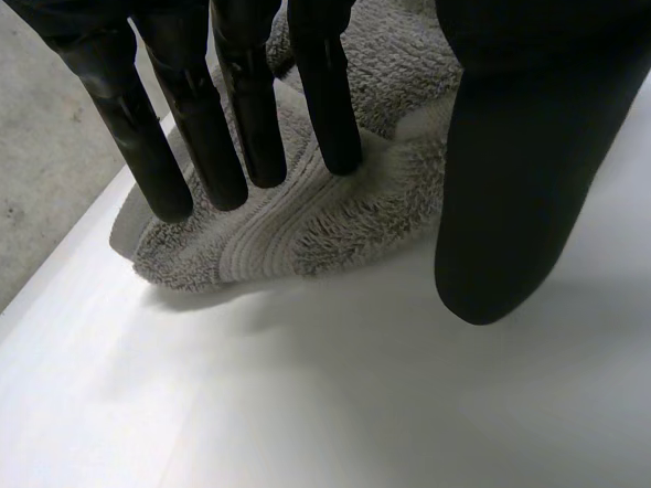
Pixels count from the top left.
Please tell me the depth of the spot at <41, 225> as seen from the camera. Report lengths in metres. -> 0.634 metres or so.
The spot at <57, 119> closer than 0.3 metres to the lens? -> no
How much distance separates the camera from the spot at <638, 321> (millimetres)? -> The depth is 160 millimetres.
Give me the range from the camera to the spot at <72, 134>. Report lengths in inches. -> That's 27.8 inches.
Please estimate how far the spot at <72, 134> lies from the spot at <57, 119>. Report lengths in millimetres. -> Around 29 millimetres.
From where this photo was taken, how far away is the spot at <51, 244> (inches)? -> Close to 25.2 inches.
